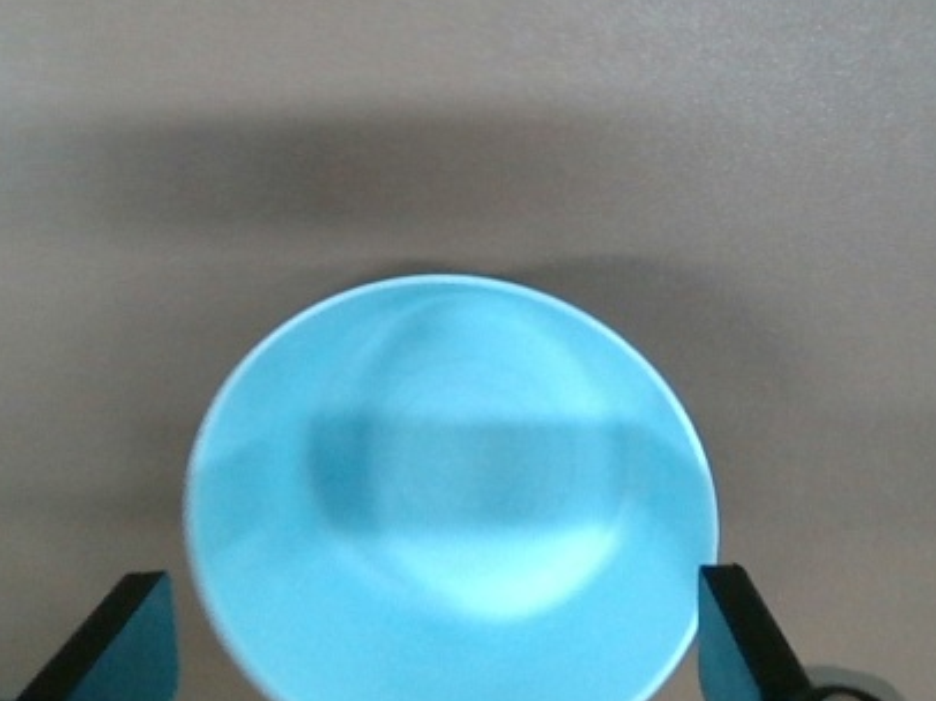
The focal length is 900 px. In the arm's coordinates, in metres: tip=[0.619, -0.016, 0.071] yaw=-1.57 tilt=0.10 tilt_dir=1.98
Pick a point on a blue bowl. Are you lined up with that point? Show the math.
Blue bowl: pixel (453, 501)
Going straight down, the gripper lands at: (478, 455)
Error right in the image: about -0.007 m
Error up in the image: about -0.013 m
Image right, in the arm's axes = (cos(yaw), sin(yaw)) = (cos(-1.57), sin(-1.57)) = (0.001, -1.000)
Image up, in the arm's axes = (-sin(yaw), cos(yaw)) = (1.000, 0.001)
Move = error right * image right + error up * image up = -0.007 * (0.001, -1.000) + (-0.013) * (1.000, 0.001) = (-0.013, 0.007) m
Target = tip + move = (0.619, -0.016) + (-0.013, 0.007) = (0.606, -0.009) m
Length of the move = sqrt((-0.013)^2 + 0.007^2) = 0.015 m
Lined up (within 0.02 m)? 0.015 < 0.02, so yes
